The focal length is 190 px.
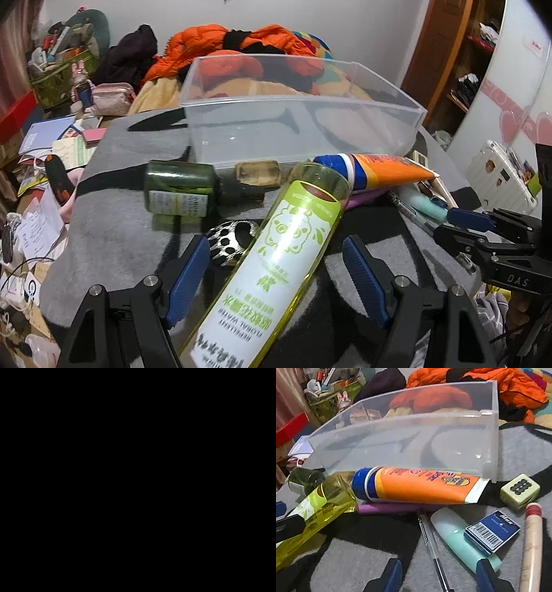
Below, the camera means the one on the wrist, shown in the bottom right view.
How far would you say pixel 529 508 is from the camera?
14.2cm

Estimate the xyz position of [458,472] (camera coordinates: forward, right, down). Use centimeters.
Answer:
(20.3, 4.7, -0.9)

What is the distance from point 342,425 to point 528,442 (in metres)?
0.295

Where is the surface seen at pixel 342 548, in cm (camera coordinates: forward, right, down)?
(17.4, -7.5, 6.6)

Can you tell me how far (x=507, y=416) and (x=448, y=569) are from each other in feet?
1.970

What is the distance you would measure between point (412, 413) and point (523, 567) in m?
0.304

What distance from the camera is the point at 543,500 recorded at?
0.156m

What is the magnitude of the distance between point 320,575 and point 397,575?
106 mm

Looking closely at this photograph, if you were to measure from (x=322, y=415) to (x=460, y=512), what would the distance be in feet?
6.835

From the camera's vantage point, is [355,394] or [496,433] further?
[355,394]

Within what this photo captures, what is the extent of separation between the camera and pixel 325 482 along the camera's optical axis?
0.630 ft

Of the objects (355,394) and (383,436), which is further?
(355,394)

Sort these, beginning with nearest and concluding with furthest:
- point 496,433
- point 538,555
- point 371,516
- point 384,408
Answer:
point 538,555
point 496,433
point 371,516
point 384,408

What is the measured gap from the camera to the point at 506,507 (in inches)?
6.45

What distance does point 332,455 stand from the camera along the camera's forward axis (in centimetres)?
26.1

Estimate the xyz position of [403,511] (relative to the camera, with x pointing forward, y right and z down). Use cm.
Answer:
(18.4, -1.0, 3.1)

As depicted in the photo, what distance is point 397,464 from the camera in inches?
9.27

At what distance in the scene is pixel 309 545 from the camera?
18.9 centimetres

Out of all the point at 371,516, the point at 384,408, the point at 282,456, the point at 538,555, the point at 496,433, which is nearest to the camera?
the point at 538,555

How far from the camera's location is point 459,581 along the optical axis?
0.123 meters

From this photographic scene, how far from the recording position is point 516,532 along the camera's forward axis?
133mm

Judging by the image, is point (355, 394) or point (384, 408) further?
point (355, 394)

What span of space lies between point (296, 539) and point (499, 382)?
2.640ft
